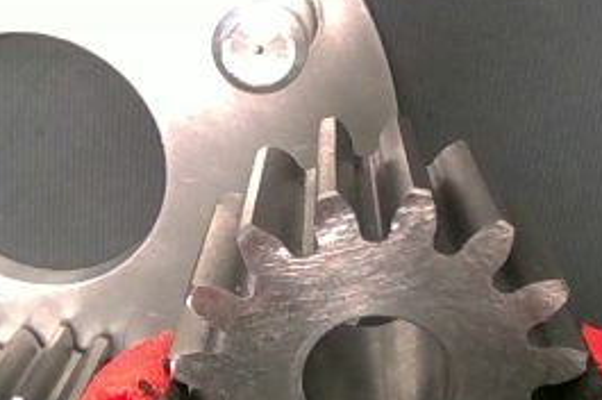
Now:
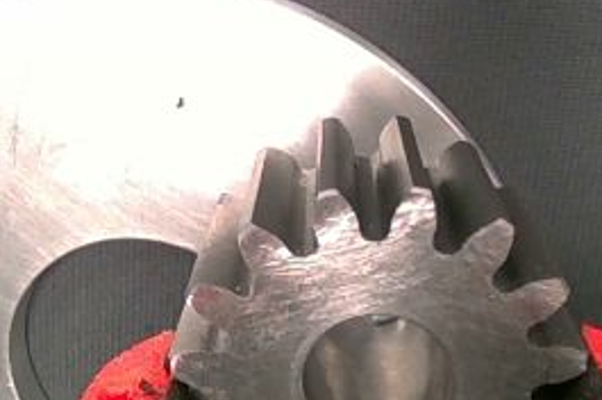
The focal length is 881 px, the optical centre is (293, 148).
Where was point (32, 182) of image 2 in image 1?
out of view
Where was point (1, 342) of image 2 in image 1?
out of view
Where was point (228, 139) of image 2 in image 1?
out of view
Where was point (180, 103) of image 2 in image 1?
out of view
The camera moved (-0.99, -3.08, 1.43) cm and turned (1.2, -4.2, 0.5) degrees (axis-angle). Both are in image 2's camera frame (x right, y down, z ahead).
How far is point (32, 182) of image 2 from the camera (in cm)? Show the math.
Match in image 1: out of view, so can't triangulate
Depth ≈ 14.0 cm
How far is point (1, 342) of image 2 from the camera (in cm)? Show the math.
Match in image 1: out of view, so can't triangulate
Depth ≈ 14.9 cm
